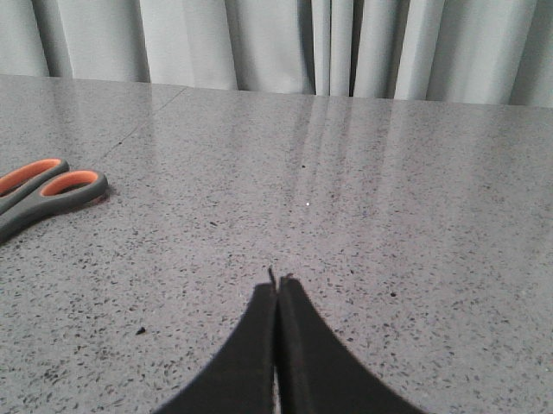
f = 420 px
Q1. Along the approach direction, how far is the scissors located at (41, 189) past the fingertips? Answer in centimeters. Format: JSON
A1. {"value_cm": 18.6}

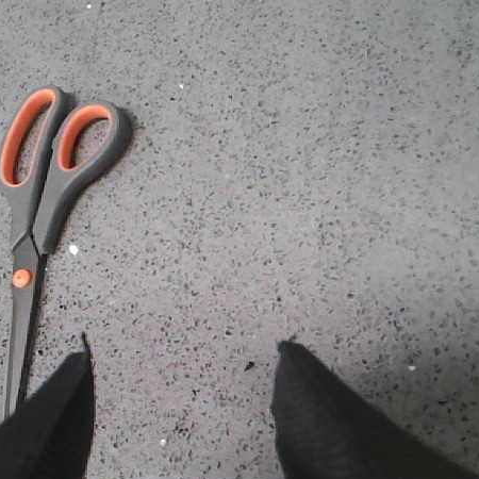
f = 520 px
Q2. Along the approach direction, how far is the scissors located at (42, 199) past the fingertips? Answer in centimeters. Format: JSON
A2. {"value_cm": 17.9}

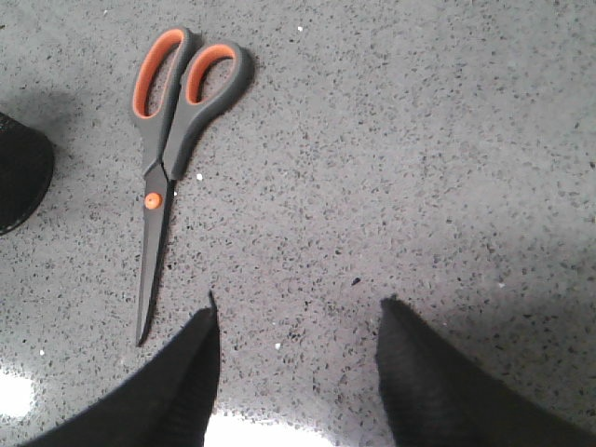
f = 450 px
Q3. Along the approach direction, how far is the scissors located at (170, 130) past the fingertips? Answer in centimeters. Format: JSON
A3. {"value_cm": 17.7}

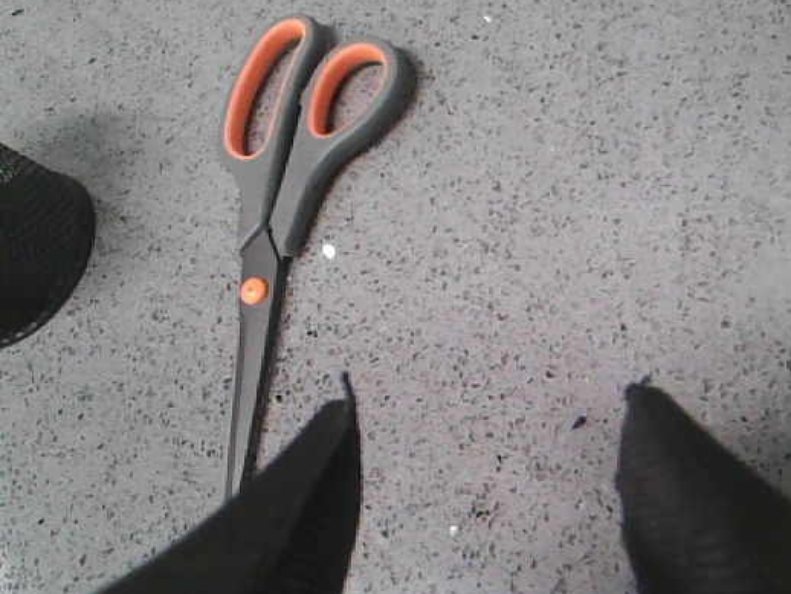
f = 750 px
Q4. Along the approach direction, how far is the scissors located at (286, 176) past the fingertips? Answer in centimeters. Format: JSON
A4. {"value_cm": 17.9}

